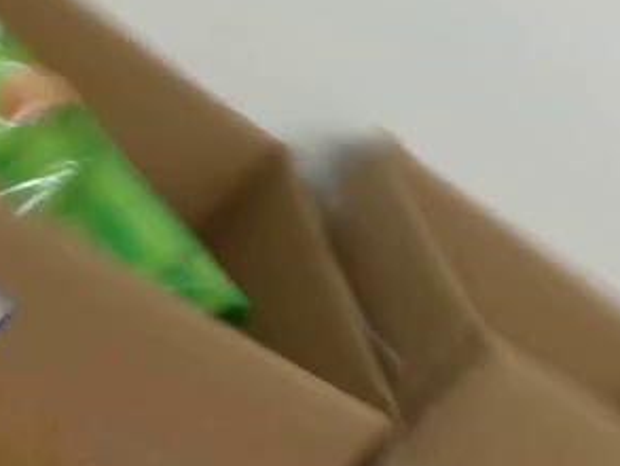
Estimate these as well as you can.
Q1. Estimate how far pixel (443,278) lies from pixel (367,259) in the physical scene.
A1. 0.053 meters

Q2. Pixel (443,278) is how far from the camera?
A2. 0.509 meters

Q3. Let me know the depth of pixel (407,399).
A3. 0.481 meters

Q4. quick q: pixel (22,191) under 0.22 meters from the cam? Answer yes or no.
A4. no

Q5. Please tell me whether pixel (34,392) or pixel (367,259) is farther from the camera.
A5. pixel (367,259)

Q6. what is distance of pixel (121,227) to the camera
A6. 0.499 meters

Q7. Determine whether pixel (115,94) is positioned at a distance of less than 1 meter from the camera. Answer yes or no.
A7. yes

